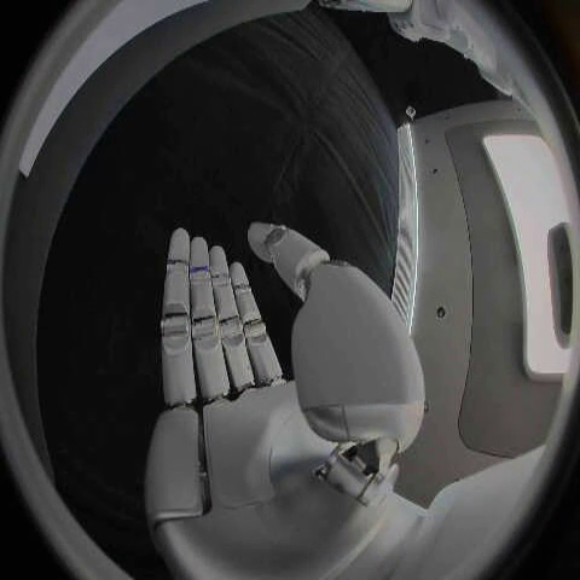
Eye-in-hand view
Work out which of the spot at pixel (330, 243) and the spot at pixel (372, 259) is closer to the camera.
Answer:
spot at pixel (330, 243)
Say which is nearer to the lens: the spot at pixel (380, 145) or the spot at pixel (308, 129).
Answer:
spot at pixel (308, 129)
depth from camera for the spot at pixel (361, 239)
In cm, please.
Answer:
111.9
Camera distance of the spot at pixel (315, 158) in cm?
Answer:
82.6
depth from camera for the spot at pixel (334, 114)
In cm, please.
Answer:
91.2
